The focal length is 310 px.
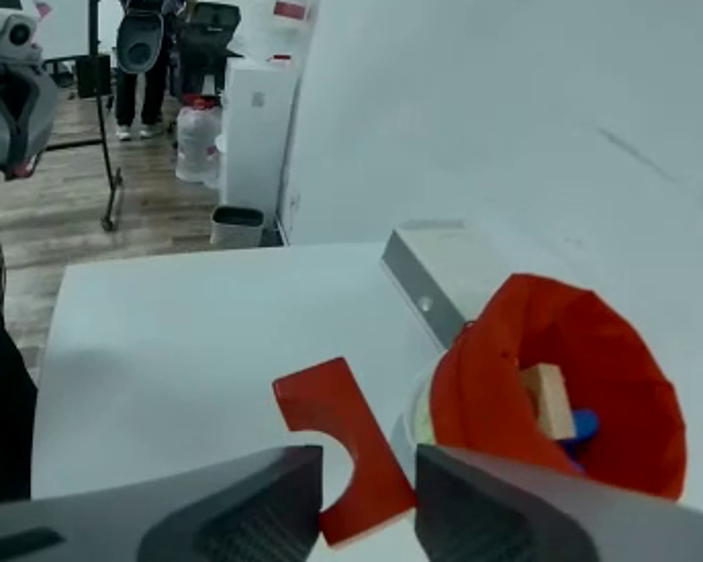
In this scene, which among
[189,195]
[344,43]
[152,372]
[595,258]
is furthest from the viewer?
[189,195]

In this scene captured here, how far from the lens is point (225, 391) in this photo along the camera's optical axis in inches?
11.08

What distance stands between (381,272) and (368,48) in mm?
680

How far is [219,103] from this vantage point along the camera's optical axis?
1.737 m

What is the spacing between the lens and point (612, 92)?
0.877 ft

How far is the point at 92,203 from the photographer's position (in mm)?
1473

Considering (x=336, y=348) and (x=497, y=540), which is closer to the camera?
(x=497, y=540)

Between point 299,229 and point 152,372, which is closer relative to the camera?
point 152,372

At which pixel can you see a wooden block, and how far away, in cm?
[548,403], 19.9 cm

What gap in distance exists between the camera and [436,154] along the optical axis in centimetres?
56.0

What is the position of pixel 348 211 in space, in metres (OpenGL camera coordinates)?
(-0.010, 0.208, -0.910)

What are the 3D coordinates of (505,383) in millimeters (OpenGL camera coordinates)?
(78, -52, -141)

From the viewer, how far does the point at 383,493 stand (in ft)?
0.317

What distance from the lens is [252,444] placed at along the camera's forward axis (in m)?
0.251

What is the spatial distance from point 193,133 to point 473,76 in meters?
1.777

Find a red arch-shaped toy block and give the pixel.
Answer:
(344, 450)

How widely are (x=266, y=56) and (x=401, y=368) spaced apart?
1361 mm

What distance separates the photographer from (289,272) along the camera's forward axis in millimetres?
421

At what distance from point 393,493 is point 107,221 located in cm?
182.5

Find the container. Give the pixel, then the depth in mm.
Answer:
[501,372], 145 mm

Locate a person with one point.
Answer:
[152, 1]
